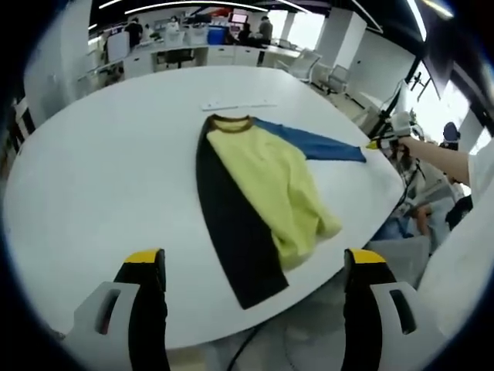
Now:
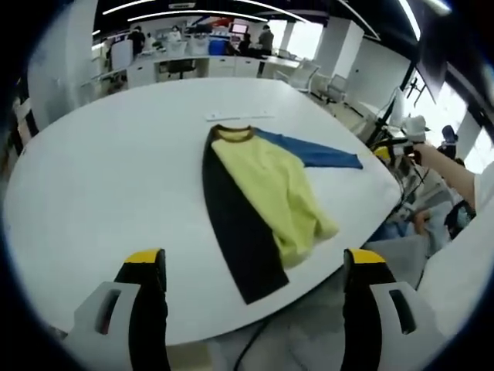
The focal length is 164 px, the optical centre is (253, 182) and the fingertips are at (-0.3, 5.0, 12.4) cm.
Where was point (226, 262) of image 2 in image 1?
[221, 263]
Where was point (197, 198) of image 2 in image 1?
[191, 193]
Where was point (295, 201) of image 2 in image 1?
[296, 197]
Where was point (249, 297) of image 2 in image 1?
[246, 302]
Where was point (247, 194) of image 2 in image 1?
[244, 189]
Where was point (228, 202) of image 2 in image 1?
[224, 198]
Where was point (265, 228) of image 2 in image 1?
[262, 226]
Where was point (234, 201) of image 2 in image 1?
[229, 196]
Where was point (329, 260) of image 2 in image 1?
[330, 262]
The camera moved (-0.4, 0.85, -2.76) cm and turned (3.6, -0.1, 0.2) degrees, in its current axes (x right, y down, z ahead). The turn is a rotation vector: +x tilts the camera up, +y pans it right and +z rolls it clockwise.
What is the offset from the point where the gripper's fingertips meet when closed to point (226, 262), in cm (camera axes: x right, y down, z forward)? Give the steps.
Same point in image 1: (221, 263)
Lens distortion: too large to triangulate
Estimated depth ≈ 26.0 cm
Right of the camera ≈ -4.7 cm
Down from the camera ≈ 14.0 cm
From the fingertips = (right, down, depth) - fingertips = (-4.7, 14.0, 26.0) - (-0.3, 5.0, 12.4) = (-4.4, 9.0, 13.6) cm
Would the fingertips close on that exact spot? no
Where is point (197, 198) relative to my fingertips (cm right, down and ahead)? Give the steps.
Same point in image 1: (191, 193)
Lens distortion: small
With the camera's turn undone = (191, 193) rotated by (-3.6, 0.1, -0.2) degrees = (191, 204)
Disparity in x = 191 - 197 = -6 px, too small to triangulate
Estimated depth ≈ 33.2 cm
Right of the camera ≈ -11.9 cm
Down from the camera ≈ 3.4 cm
From the fingertips = (right, down, depth) - fingertips = (-11.9, 3.4, 33.2) - (-0.3, 5.0, 12.4) = (-11.6, -1.6, 20.8) cm
Would the fingertips close on that exact spot? no
